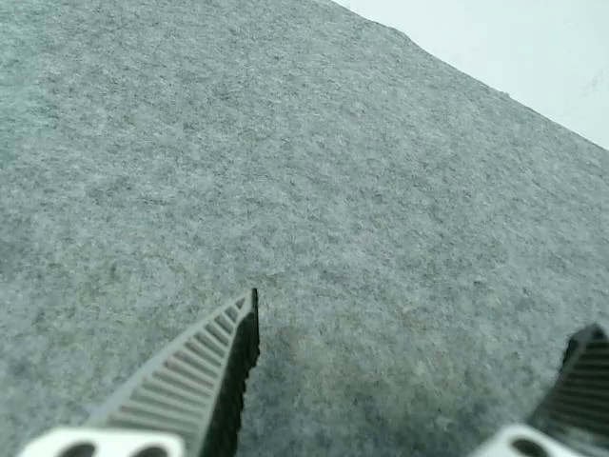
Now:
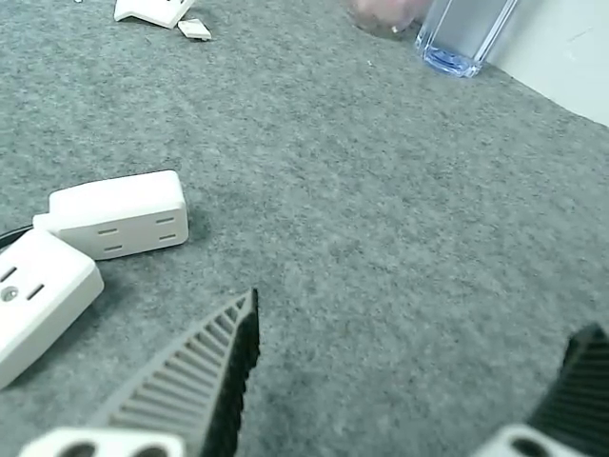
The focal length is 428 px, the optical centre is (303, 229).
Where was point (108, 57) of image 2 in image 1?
out of view
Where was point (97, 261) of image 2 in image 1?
out of view
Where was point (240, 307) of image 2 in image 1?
on the gripper
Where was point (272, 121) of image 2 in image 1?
[15, 56]
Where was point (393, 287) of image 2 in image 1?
[172, 219]
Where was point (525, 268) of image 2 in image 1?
[316, 176]
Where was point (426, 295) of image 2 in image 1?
[210, 221]
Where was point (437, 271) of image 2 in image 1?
[223, 195]
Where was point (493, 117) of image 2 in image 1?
[286, 30]
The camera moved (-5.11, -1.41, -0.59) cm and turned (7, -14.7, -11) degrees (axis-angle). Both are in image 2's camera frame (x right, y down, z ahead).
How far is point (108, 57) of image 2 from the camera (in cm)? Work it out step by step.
Same point in image 1: out of view, so can't triangulate
Estimated depth ≈ 26.8 cm
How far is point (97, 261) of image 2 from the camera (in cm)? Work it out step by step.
Same point in image 1: out of view, so can't triangulate
Estimated depth ≈ 17.9 cm
